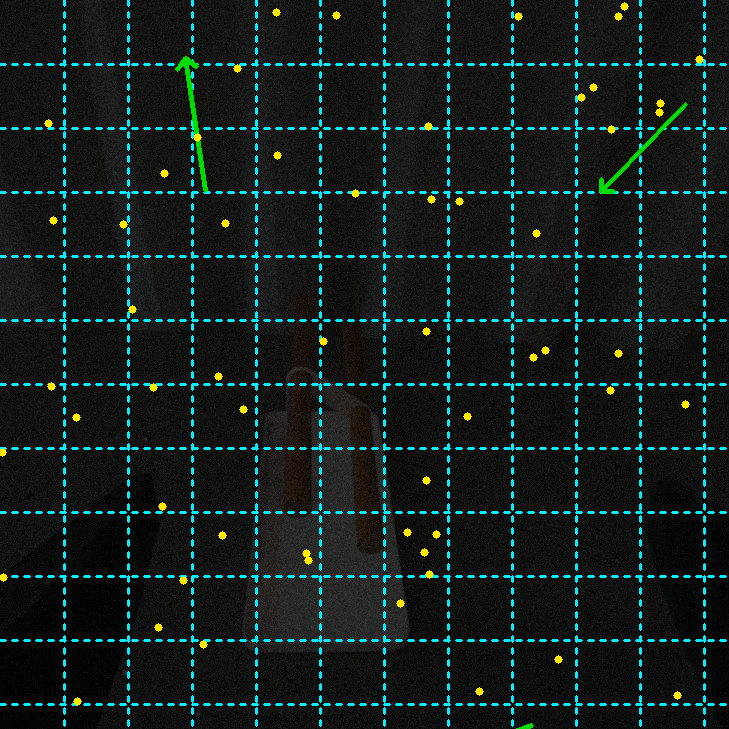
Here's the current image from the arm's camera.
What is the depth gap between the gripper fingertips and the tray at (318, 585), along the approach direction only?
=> About 21 centimeters, forward only.
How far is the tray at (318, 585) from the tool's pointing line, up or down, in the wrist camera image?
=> Move 27 centimeters down.
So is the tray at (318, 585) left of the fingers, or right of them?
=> Left, I think.
